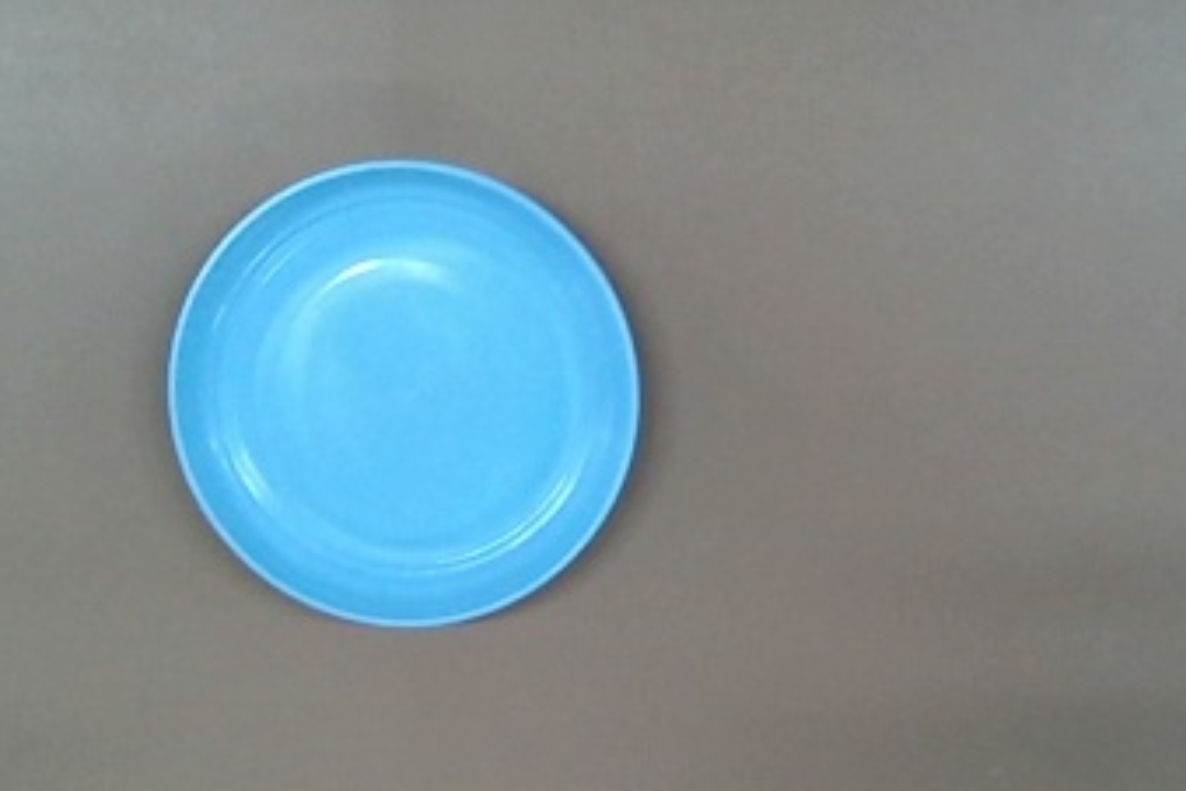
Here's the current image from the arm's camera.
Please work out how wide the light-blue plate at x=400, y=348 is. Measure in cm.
20.0 centimeters
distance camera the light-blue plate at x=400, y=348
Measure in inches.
23.1 inches
